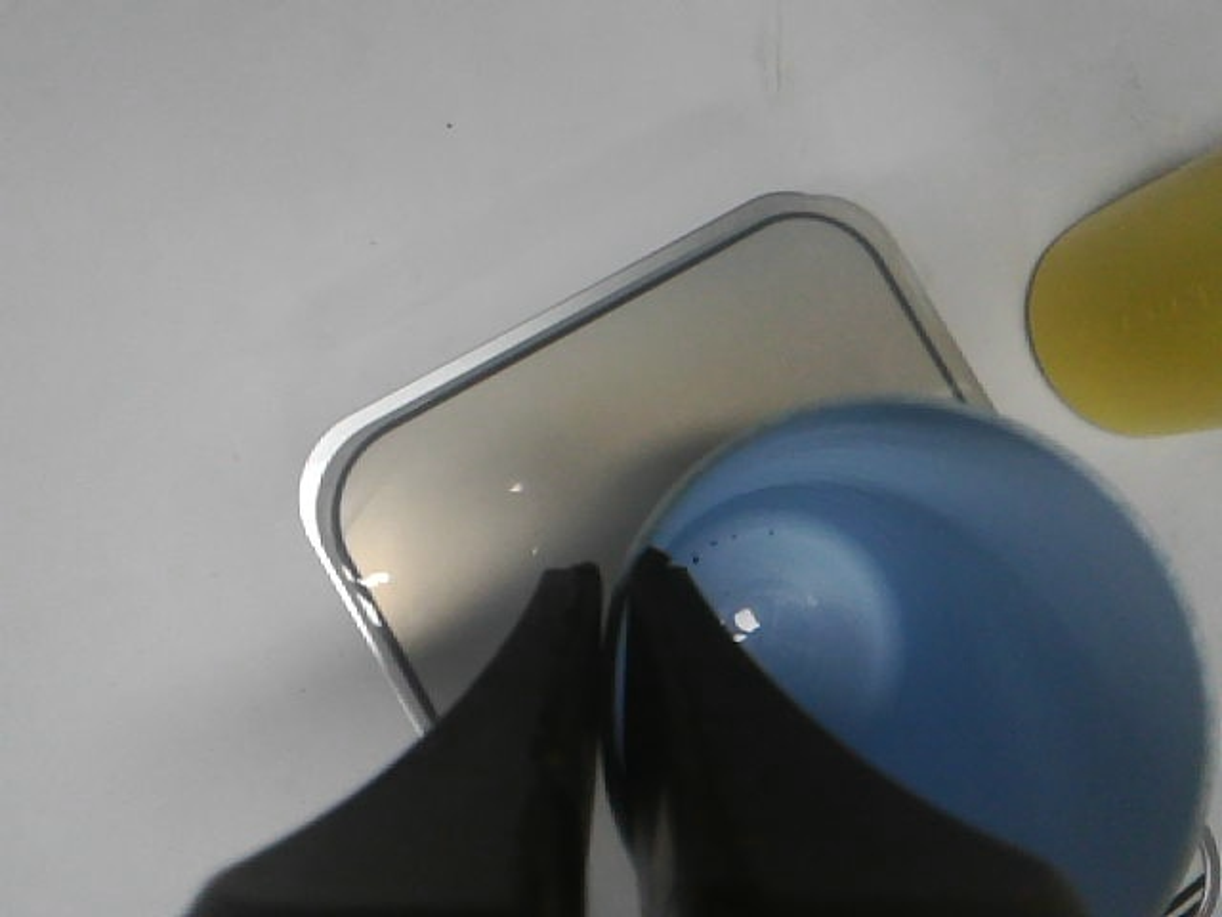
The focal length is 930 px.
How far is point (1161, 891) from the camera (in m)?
0.128
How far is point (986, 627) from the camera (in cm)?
17.1
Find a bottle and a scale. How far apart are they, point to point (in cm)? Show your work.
Bottle: at (1131, 306), depth ~ 21.5 cm
Scale: at (571, 440), depth ~ 19.3 cm
Difference across the image ~ 13.0 cm
Depth difference = 21.5 - 19.3 = 2.2 cm
Total distance = sqrt(difference across the image**2 + depth difference**2) = sqrt(13.0**2 + 2.2**2) = 13.2 cm
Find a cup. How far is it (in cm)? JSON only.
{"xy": [936, 631], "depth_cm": 18.1}
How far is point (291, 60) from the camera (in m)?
0.232
